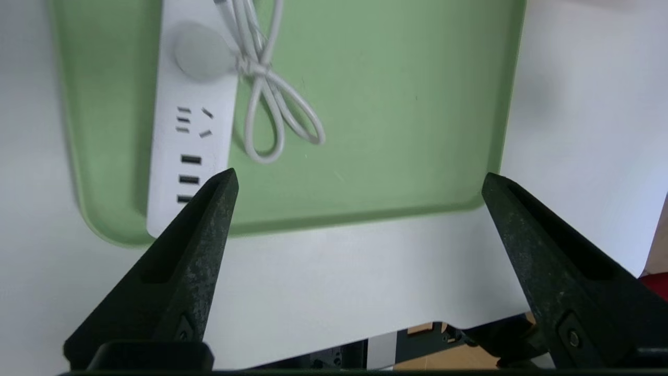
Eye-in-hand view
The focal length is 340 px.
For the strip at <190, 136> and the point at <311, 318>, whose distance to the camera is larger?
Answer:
The point at <311, 318> sits farther back.
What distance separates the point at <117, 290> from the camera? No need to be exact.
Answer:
7 centimetres or so.
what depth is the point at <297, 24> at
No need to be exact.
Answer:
26 centimetres.
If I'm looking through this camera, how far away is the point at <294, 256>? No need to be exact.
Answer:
It's about 31 centimetres away.
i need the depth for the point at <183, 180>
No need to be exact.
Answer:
23 centimetres from the camera.
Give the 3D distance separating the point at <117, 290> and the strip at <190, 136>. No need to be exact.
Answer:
I get 17 centimetres.
